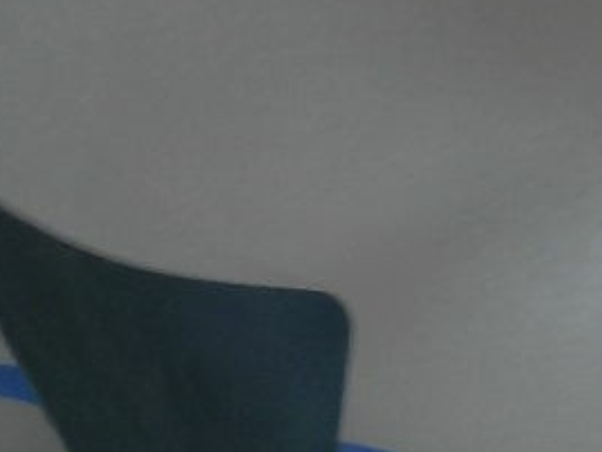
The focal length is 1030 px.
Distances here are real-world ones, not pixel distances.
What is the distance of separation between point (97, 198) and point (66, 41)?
4.0cm

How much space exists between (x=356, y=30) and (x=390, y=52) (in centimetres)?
1.1

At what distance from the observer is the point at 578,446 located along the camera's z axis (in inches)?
12.15

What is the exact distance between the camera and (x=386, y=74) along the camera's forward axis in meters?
0.290

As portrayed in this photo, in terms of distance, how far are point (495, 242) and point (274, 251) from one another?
66 mm

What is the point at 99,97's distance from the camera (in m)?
0.266

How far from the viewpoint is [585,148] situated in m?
0.308

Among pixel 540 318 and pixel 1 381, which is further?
pixel 540 318

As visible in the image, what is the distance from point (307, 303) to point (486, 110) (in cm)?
7.4

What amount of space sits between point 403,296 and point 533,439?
0.060 metres

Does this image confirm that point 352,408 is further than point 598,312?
No

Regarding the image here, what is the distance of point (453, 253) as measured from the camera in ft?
0.975

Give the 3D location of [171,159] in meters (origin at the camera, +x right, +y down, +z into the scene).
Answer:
(-0.034, -0.017, 0.272)

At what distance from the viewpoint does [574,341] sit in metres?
0.308

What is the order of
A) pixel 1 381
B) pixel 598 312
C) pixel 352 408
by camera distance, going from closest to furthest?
pixel 1 381 → pixel 352 408 → pixel 598 312

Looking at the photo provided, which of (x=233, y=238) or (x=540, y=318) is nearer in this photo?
(x=233, y=238)

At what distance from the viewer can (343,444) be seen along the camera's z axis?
289mm

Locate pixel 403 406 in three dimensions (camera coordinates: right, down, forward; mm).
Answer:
(29, 51, 293)

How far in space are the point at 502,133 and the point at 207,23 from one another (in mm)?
90

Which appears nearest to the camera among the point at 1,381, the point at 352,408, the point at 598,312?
the point at 1,381

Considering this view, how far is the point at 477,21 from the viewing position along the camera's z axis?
0.298 m

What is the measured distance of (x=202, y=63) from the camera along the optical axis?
274 millimetres

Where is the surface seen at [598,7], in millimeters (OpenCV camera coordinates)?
(84, -61, 308)
